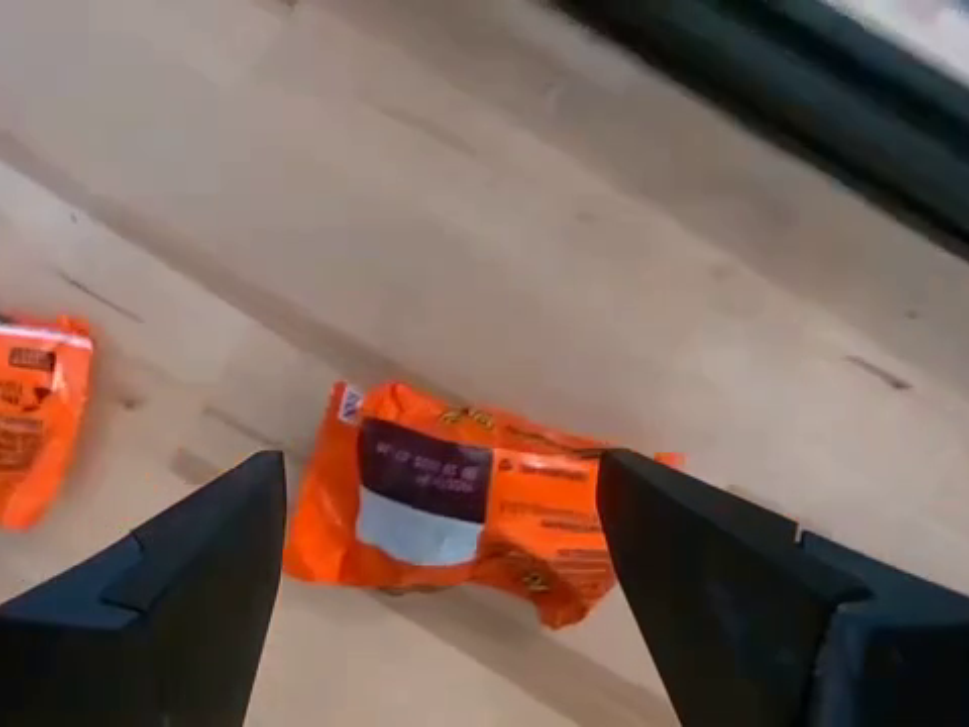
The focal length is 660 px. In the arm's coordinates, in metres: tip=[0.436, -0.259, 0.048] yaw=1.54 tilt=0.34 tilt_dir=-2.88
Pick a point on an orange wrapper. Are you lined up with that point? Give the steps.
Orange wrapper: pixel (449, 487)
Spot straight below the gripper: (459, 457)
Error right in the image ≈ -0.002 m
Error up in the image ≈ -0.006 m
Image right, in the arm's axes = (cos(yaw), sin(yaw)) = (cos(1.54), sin(1.54)) = (0.031, 1.000)
Image up, in the arm's axes = (-sin(yaw), cos(yaw)) = (-1.000, 0.031)
Move = error right * image right + error up * image up = -0.002 * (0.031, 1.000) + (-0.006) * (-1.000, 0.031) = (0.006, -0.002) m
Target = tip + move = (0.436, -0.259) + (0.006, -0.002) = (0.442, -0.261) m
Distance to move = sqrt(0.006^2 + (-0.002)^2) = 0.006 m
Lined up (within 0.02 m)? 0.006 < 0.02, so yes
